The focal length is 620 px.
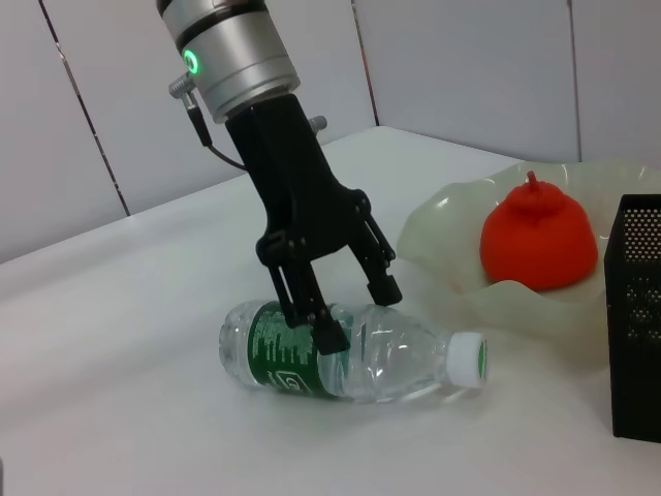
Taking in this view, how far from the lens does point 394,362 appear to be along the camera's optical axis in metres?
0.385

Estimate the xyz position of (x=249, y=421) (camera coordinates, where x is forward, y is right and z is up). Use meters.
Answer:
(0.427, -0.060, -0.117)

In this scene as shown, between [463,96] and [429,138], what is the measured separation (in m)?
0.104

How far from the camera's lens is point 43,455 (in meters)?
0.448

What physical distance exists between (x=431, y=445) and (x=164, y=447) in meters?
0.180

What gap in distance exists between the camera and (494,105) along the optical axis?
744mm

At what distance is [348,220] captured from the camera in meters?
0.359

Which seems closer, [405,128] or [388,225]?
[388,225]

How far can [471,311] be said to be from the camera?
47.9 centimetres

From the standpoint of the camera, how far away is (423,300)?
511 millimetres

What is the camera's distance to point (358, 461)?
1.216ft

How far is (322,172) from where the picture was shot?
0.351 metres

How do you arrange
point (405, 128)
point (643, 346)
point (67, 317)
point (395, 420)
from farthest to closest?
point (405, 128), point (67, 317), point (395, 420), point (643, 346)

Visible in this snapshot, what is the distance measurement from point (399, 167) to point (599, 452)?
52.0 centimetres

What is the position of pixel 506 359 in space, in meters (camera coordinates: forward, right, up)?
(0.421, 0.113, -0.073)

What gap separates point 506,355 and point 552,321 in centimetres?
4.0

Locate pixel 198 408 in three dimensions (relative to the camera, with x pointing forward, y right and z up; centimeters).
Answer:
(45.3, -10.0, -11.5)

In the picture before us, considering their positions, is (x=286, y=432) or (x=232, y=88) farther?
(x=286, y=432)

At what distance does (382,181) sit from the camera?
778 mm

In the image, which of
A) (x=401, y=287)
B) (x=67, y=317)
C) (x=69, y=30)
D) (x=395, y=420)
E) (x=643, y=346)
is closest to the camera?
(x=643, y=346)

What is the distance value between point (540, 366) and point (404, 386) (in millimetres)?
91

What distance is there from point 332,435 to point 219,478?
73mm

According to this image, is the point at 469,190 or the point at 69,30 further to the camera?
the point at 69,30
